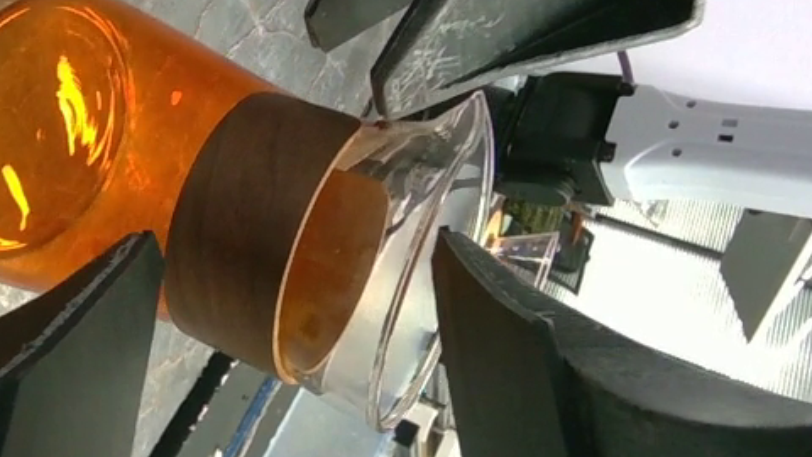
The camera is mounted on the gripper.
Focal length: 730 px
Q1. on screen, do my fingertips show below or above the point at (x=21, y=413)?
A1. above

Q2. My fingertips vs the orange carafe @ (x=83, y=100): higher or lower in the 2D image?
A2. lower

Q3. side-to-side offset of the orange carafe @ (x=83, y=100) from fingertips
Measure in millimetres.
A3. left: 53 mm

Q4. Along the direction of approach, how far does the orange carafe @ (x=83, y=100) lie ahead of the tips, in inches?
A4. roughly 1.8 in

